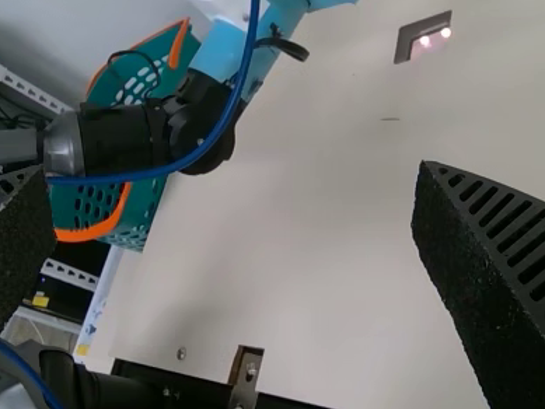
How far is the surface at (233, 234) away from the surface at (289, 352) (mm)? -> 178
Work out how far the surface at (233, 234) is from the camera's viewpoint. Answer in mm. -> 656
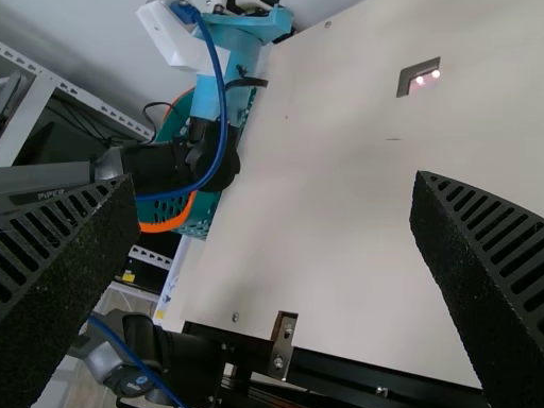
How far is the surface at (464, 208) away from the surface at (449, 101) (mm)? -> 468
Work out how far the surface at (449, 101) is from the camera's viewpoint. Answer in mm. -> 505
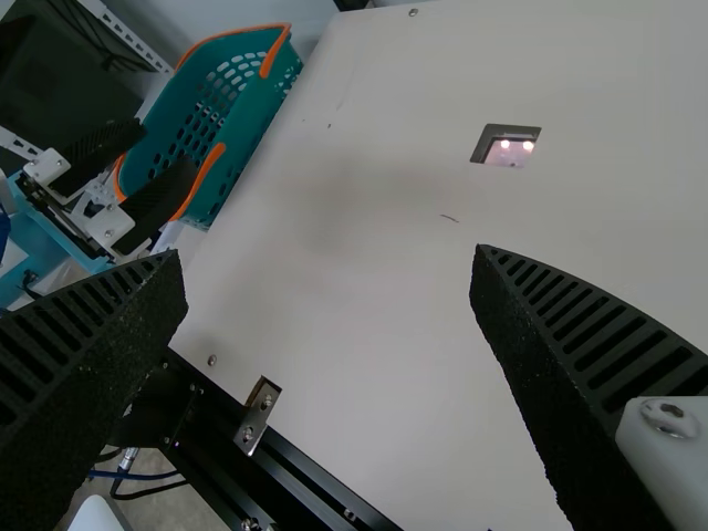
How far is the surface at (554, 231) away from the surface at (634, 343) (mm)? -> 356
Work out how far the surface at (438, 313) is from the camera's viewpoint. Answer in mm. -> 426
